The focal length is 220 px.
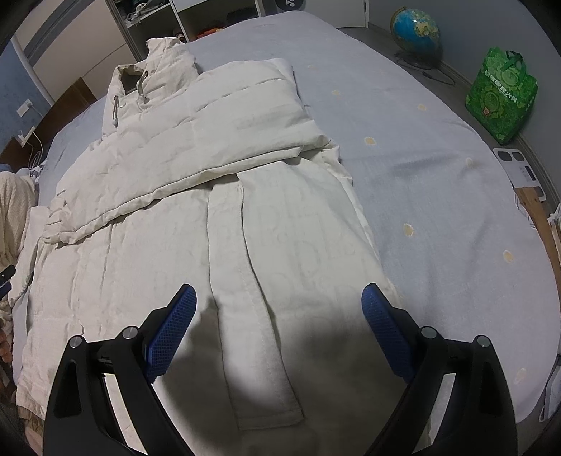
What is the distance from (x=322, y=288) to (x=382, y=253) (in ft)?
0.220

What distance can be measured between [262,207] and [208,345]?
3.54 inches

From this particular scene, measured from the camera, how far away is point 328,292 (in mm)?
108

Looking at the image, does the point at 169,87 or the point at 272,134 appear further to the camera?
the point at 169,87

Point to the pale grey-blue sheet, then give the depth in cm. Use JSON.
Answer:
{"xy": [442, 217], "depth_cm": 14.9}

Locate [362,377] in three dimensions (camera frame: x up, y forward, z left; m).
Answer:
(-0.073, 0.084, -0.040)

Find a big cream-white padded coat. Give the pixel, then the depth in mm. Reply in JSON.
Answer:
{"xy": [195, 194], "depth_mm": 180}

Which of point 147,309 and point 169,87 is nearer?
point 147,309

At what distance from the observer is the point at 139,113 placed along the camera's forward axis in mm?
298

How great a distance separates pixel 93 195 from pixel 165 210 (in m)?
0.162

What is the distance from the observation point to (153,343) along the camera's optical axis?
61 mm

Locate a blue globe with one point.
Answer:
(416, 28)

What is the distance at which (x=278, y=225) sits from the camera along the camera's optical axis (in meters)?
0.129

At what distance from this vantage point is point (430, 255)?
0.138m

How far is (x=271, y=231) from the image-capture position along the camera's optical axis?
0.129 meters

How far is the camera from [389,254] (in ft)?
0.483

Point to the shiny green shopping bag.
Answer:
(501,96)

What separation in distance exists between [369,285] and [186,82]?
40.7cm

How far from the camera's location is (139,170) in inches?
7.69

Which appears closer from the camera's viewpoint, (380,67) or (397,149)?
(397,149)

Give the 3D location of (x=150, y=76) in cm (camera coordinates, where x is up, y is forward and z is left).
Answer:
(27.4, 27.3, 23.6)
